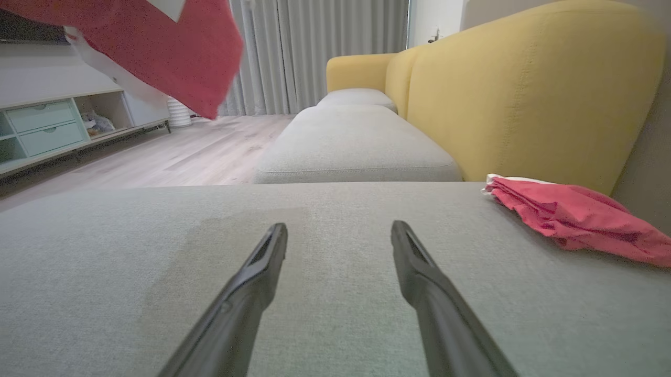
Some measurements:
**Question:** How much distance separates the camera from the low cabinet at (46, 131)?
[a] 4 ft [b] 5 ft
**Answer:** b

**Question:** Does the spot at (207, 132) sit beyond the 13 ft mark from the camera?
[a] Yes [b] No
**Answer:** b

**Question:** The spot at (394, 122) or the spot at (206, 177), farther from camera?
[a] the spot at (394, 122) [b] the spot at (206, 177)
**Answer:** b

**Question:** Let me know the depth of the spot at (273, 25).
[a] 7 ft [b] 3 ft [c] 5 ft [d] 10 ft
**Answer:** d

